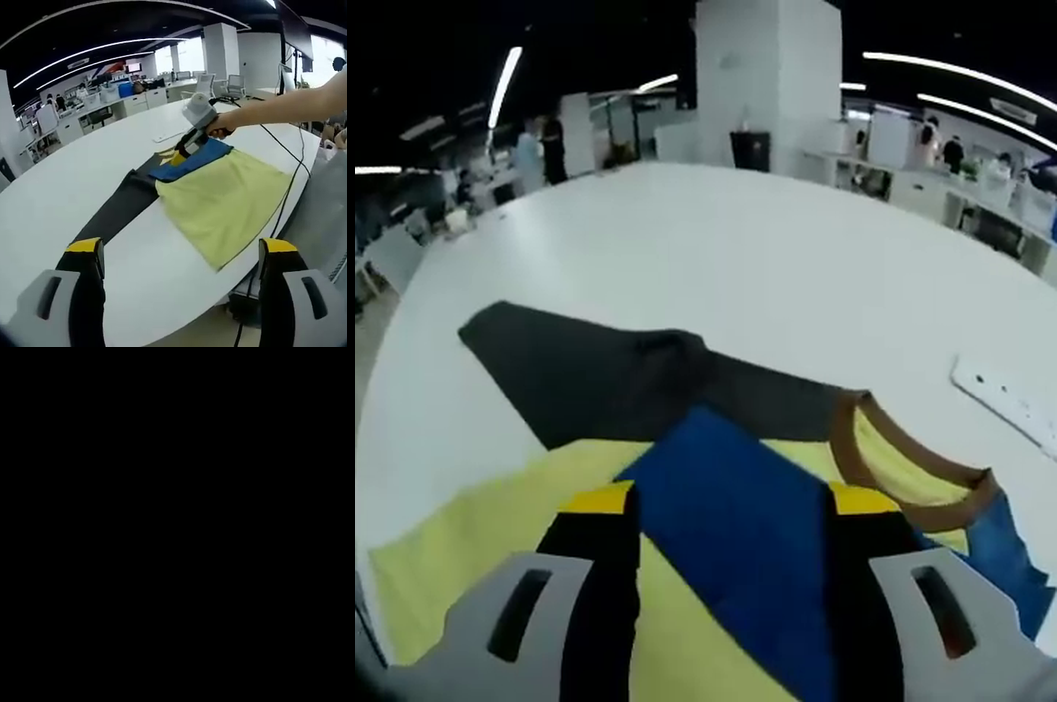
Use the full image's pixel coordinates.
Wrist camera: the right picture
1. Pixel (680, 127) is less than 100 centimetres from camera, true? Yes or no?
no
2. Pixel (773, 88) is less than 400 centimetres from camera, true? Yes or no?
yes
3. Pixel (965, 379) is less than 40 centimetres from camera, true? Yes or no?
yes
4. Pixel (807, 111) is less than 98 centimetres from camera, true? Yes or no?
no
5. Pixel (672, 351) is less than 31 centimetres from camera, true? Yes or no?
yes
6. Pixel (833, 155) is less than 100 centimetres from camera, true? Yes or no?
no
